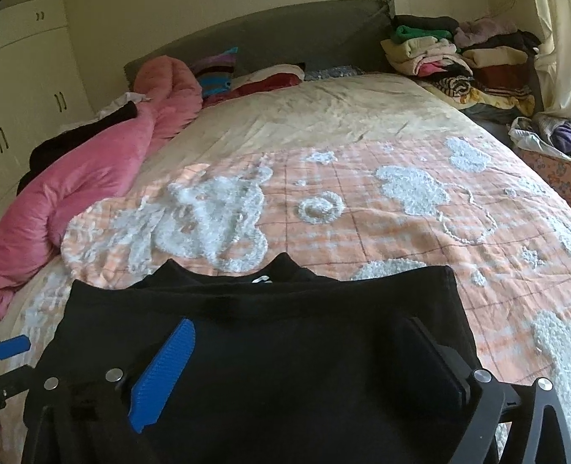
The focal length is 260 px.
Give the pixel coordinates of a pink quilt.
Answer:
(68,191)

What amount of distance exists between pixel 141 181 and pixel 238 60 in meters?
1.33

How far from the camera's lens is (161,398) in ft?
0.23

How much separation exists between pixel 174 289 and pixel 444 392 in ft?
0.81

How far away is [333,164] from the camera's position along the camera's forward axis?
1.421 feet

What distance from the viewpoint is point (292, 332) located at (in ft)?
0.62

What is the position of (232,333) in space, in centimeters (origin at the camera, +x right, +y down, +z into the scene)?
(-4.4, 8.2, 19.8)

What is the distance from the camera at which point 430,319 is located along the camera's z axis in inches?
6.11

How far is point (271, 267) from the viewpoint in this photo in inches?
9.61

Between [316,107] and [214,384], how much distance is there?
0.84 m

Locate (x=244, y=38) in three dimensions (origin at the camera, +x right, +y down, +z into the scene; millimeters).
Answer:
(-298, -1345, 1414)

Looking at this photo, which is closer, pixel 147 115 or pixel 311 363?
pixel 311 363

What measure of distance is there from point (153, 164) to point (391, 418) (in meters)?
0.84

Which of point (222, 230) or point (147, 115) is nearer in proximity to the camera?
point (222, 230)

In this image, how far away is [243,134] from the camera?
69.6 cm

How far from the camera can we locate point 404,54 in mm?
1060

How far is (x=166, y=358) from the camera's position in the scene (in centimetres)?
8.1

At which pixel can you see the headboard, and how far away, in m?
(279, 35), 1.394 m

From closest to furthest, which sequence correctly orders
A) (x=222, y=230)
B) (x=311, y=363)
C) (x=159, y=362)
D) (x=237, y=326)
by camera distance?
(x=159, y=362) → (x=311, y=363) → (x=237, y=326) → (x=222, y=230)
